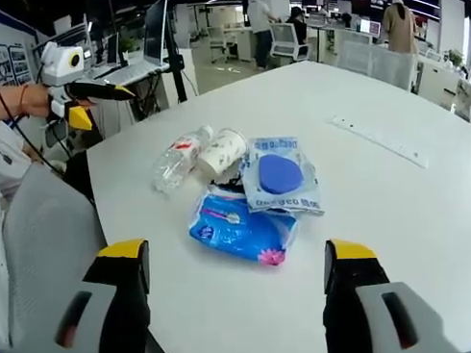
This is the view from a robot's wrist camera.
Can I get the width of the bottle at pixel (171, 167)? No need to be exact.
Approx. 6 centimeters
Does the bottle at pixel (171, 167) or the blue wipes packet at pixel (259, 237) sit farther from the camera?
The bottle
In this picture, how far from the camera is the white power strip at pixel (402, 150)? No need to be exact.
Approx. 37 centimeters
